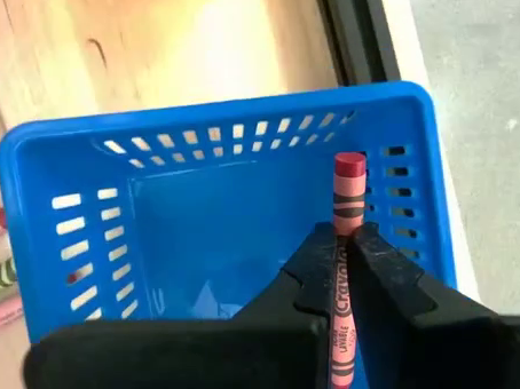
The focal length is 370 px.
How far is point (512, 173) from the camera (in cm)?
115.0
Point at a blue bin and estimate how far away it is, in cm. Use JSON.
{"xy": [85, 262], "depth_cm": 10.9}
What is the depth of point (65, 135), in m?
0.088
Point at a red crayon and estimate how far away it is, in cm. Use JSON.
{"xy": [345, 262], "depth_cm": 9.9}
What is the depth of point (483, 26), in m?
1.108
